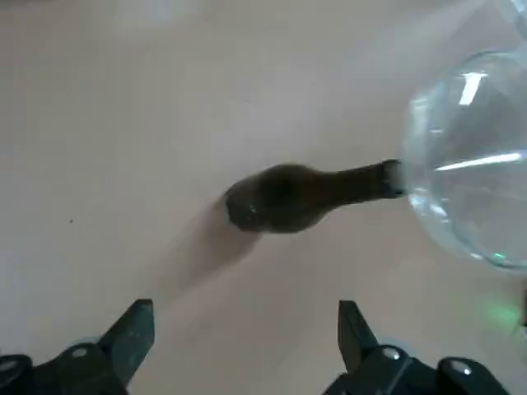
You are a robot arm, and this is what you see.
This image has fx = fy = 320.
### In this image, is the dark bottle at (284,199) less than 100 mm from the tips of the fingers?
nope

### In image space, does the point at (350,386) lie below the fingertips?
yep

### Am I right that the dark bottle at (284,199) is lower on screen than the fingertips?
nope

